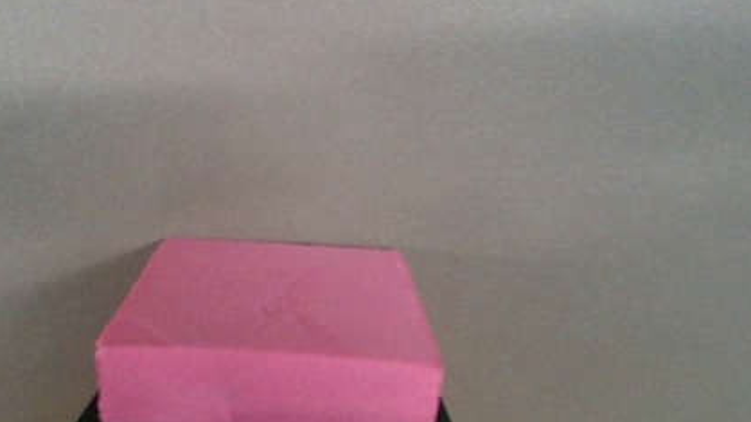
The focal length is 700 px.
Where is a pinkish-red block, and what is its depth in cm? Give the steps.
Location: (272, 372)
Edge pixels: (101, 411), (435, 411)
Size in the image = 435 - 101 = 334 px
Real size ≈ 5.7 cm
Depth = focal length · real size / size in the image = 700 · 5.7 / 334 = 11.9 cm
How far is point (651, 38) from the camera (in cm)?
16.7
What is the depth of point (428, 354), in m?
0.120
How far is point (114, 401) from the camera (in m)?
0.118
